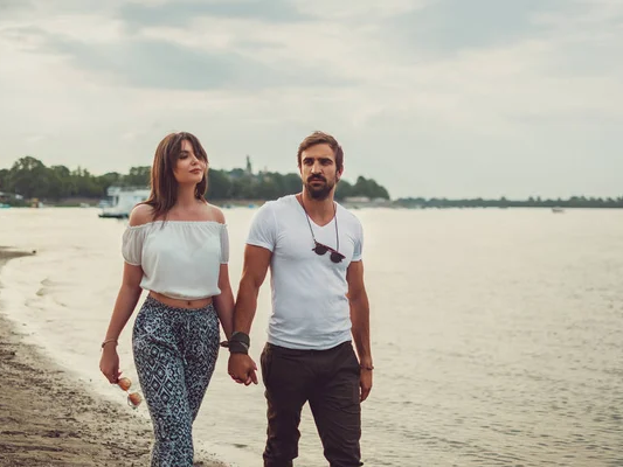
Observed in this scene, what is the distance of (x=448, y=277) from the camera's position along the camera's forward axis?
40.3 meters

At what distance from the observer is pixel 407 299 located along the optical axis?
97.2 ft

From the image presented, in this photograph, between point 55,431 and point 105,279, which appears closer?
point 55,431

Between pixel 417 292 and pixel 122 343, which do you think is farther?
pixel 417 292

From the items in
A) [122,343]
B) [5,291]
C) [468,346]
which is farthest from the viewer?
[5,291]

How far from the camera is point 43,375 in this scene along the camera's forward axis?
11.1 meters

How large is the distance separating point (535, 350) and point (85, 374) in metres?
10.7

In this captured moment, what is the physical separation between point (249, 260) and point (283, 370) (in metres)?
0.62

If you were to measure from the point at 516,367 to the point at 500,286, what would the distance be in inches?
795

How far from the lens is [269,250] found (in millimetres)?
4330

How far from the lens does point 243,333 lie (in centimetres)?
427

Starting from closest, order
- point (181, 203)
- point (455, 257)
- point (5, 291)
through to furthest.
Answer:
point (181, 203), point (5, 291), point (455, 257)

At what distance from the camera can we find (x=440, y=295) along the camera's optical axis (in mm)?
31313

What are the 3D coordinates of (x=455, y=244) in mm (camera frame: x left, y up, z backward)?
(-13873, -1072, -77497)

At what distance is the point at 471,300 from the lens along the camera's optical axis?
29.7 metres

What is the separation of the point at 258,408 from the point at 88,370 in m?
3.12

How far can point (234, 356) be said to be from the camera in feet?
14.1

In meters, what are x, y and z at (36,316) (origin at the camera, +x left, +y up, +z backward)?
(6.38, -1.94, -18.75)

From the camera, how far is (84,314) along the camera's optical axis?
67.6 ft

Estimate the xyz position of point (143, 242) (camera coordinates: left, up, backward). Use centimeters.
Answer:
(87, -5, -415)

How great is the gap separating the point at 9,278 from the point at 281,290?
25342 mm

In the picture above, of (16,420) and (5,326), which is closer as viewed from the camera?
(16,420)

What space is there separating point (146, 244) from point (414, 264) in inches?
1803
